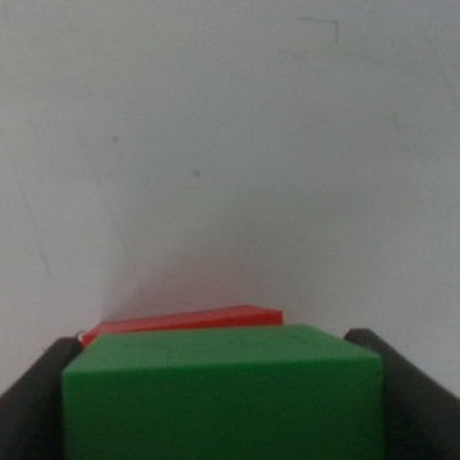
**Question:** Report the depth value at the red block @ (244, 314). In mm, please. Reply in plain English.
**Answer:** 177 millimeters.

